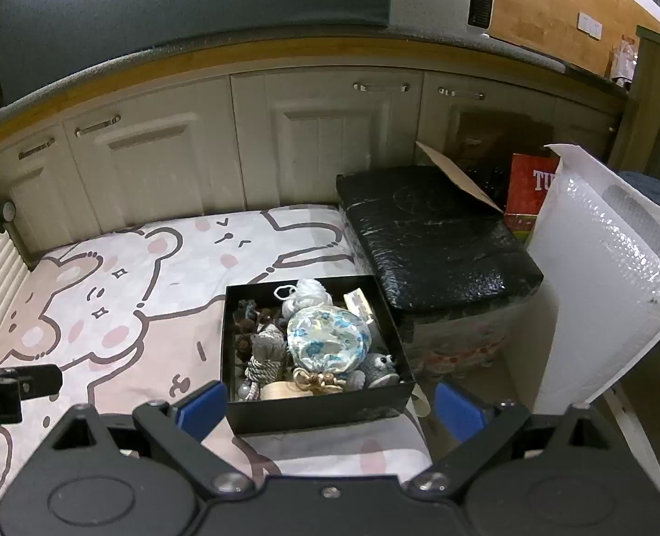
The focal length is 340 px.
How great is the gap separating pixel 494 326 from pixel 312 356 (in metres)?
0.285

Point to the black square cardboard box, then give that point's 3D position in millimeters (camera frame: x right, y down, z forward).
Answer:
[323, 415], at (-7, 152, 331)

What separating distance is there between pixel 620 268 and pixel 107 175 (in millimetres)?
885

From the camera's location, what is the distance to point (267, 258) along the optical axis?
583mm

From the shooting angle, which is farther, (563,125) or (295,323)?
(563,125)

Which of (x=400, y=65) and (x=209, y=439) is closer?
(x=209, y=439)

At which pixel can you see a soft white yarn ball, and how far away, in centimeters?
[307, 295], 39.8 centimeters

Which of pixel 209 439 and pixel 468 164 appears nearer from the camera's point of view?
pixel 209 439

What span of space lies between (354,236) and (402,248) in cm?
9.2

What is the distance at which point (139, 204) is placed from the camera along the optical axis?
63.6cm

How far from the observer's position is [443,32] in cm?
47.4

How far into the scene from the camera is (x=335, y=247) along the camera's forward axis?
0.610 meters

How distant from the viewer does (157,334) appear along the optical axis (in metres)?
0.448

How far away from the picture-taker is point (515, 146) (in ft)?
2.197

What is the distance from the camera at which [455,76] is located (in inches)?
21.91

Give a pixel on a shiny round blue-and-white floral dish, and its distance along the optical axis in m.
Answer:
(329, 340), 0.359 m

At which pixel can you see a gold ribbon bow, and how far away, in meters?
(317, 379), 0.320 meters

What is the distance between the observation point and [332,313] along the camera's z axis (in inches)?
14.86

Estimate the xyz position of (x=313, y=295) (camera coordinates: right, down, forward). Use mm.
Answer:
(-19, 32, 399)

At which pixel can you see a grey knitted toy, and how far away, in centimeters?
(379, 369), 35.4 centimeters

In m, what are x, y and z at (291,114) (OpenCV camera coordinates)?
(-0.070, -0.281, 0.580)

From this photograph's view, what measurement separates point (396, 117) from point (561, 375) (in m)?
0.541
